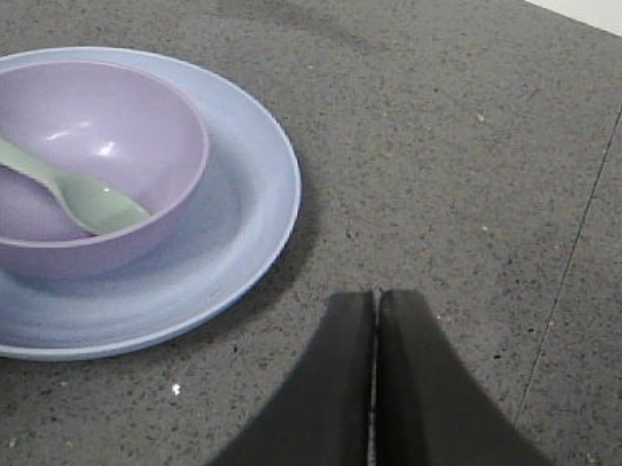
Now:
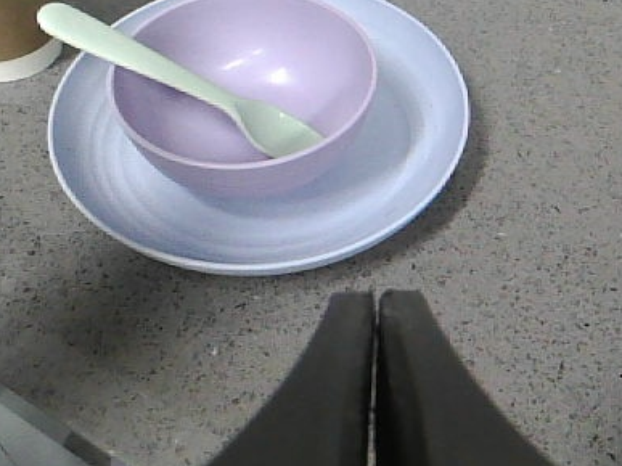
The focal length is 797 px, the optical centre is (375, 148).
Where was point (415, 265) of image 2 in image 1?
[237, 348]
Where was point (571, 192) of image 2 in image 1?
[395, 273]
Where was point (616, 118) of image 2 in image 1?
[440, 202]
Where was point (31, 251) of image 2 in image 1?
out of view
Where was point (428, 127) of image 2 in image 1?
[259, 207]
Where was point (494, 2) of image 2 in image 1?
[332, 85]
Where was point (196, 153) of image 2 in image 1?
[10, 227]
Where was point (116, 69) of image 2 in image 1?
out of view
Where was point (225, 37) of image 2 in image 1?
[52, 107]
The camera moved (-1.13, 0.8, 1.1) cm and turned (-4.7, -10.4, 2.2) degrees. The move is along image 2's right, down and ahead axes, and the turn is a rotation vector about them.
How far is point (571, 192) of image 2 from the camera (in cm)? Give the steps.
In image 1: (395, 273)
Lens distortion: small
Corrected for the turn = (395, 273) rotated by (4.7, 10.4, -2.2) degrees = (545, 205)
Shift in x = 545 − 571 = -26 px
Pixels from centre = 545 − 375 = 170 px
Depth = (focal length × move right − pixels from centre × move ahead) / shift = (797 × (-1.13) − 170 × 1.1) / (-26) = (-900.61 − 187) / (-26) = -1087.61 / (-26) = 41.8 cm
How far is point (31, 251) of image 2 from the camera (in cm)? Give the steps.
In image 1: out of view, so can't triangulate
Estimated depth ≈ 38.9 cm
